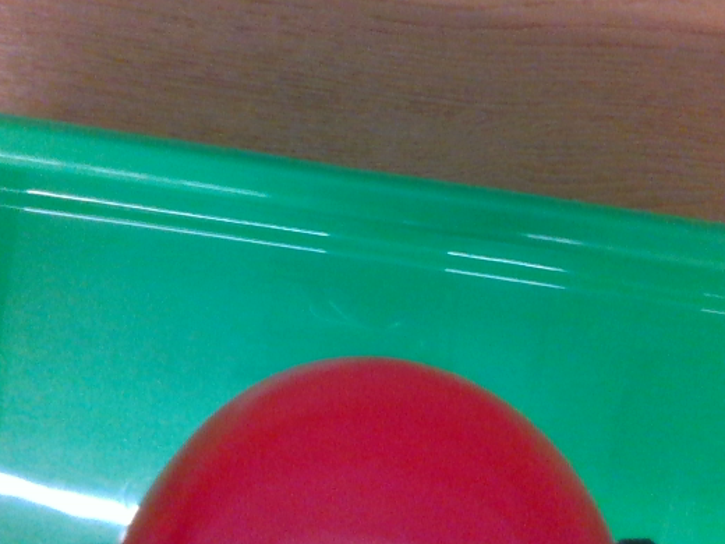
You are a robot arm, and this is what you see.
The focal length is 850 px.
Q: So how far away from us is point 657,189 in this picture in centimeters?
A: 34.2 cm
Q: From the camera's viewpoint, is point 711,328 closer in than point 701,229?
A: no
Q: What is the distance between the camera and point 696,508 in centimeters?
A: 35.4 cm
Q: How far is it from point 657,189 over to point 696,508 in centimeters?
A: 13.3 cm
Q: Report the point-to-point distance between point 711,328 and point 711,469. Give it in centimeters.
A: 5.9 cm
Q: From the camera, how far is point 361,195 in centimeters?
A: 21.6 cm
